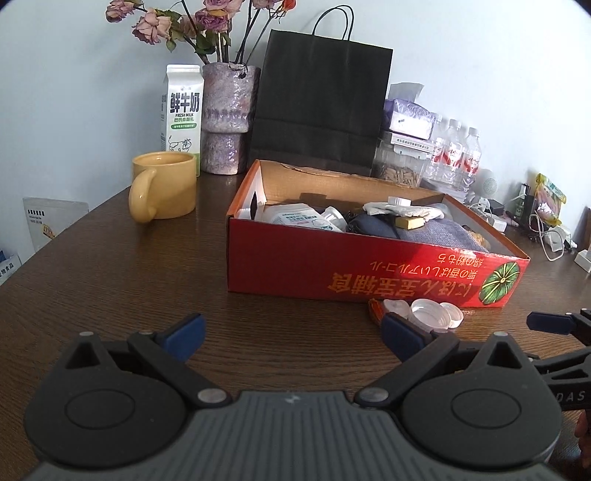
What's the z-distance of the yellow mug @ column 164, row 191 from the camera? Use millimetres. Maybe 321 millimetres.
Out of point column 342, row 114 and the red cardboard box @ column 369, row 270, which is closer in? Looks like the red cardboard box @ column 369, row 270.
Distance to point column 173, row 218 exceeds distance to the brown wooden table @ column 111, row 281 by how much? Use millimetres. That's about 130 millimetres.
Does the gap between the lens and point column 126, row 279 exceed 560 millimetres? No.
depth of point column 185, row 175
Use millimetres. 337 millimetres, roughly.
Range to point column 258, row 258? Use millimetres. It's 217 millimetres away.
